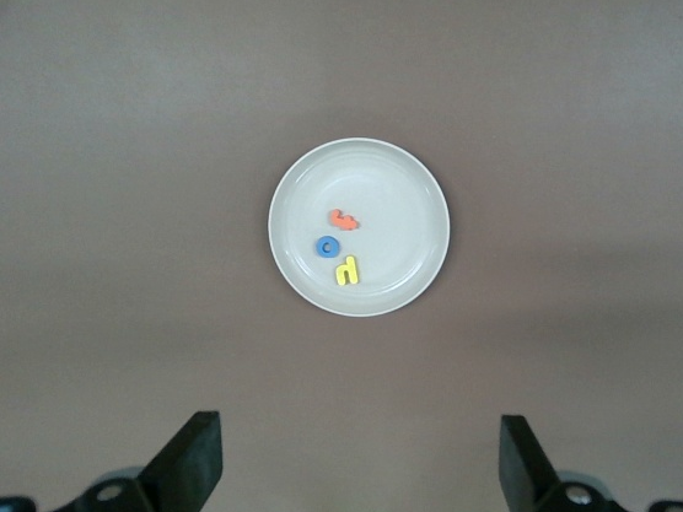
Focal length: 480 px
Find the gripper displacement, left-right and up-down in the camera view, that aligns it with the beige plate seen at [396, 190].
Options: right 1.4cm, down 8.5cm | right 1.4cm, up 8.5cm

right 1.4cm, up 8.5cm

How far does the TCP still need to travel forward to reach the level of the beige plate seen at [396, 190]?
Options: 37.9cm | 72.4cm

37.9cm

